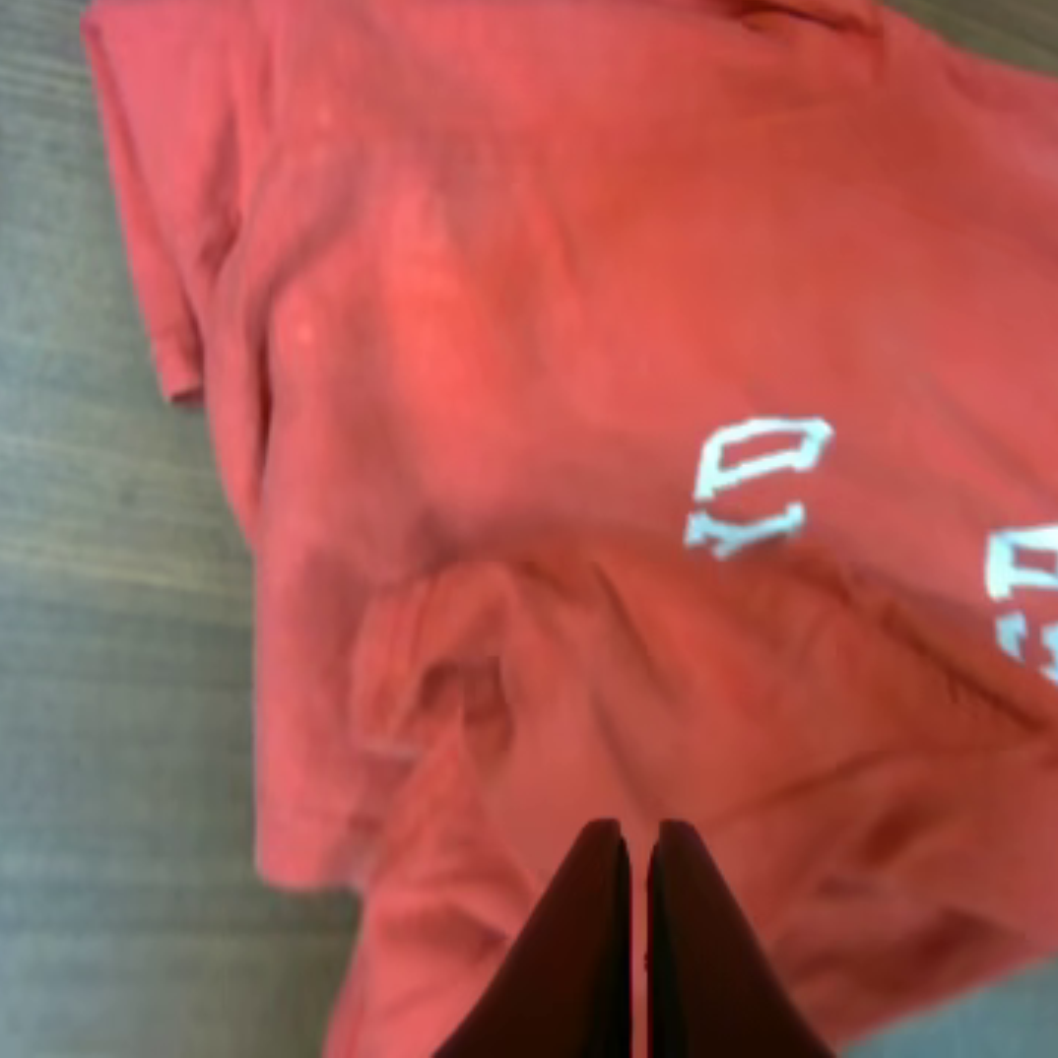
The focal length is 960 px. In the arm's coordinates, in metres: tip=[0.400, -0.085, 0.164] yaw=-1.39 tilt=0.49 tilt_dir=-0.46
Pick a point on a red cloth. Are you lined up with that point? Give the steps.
Red cloth: at (636, 276)
Where the gripper would land: (462, 629)
Gap right in the image ≈ 0.051 m
Gap up in the image ≈ 0.092 m
Image right, in the arm's axes = (cos(yaw), sin(yaw)) = (cos(-1.39), sin(-1.39)) = (0.180, -0.984)
Image up, in the arm's axes = (-sin(yaw), cos(yaw)) = (0.984, 0.180)
Move = gap right × image right + gap up × image up = 0.051 × (0.180, -0.984) + 0.092 × (0.984, 0.180) = (0.100, -0.034) m
New position = tip + move = (0.400, -0.085) + (0.100, -0.034) = (0.500, -0.119) m
Distance to move = √(0.100² + (-0.034)²) = 0.106 m
Lined up (within 0.02 m)? 0.106 ≥ 0.02, so no
